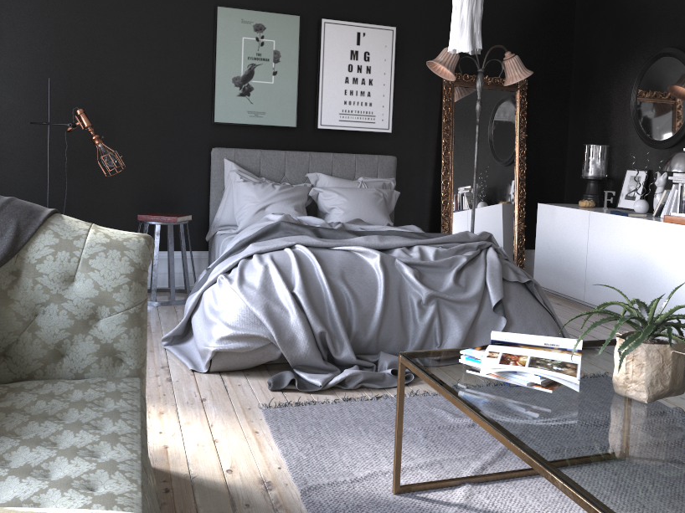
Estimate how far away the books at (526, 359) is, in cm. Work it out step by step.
Opposite edges: (486, 348), (580, 371)
Physical span ~ 32.9 cm
Span in the image = sqrt((580 - 486)**2 + (371 - 348)**2) = 97 px
Focal length ~ 740 px
Depth = focal length * physical span / span in the image = 740 * 32.9 / 97 = 251.0 cm
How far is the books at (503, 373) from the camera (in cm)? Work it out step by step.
Opposite edges: (459, 360), (538, 382)
Physical span ~ 28.5 cm
Span in the image = sqrt((538 - 459)**2 + (382 - 360)**2) = 82 px
Depth = focal length * physical span / span in the image = 740 * 28.5 / 82 = 257.2 cm
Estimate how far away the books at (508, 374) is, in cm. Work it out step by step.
Opposite edges: (476, 371), (551, 381)
Physical span ~ 26.2 cm
Span in the image = sqrt((551 - 476)**2 + (381 - 371)**2) = 76 px
Depth = focal length * physical span / span in the image = 740 * 26.2 / 76 = 255.1 cm
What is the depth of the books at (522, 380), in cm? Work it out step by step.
Opposite edges: (467, 370), (578, 391)
Physical span ~ 38.5 cm
Span in the image = sqrt((578 - 467)**2 + (391 - 370)**2) = 113 px
Depth = focal length * physical span / span in the image = 740 * 38.5 / 113 = 252.1 cm
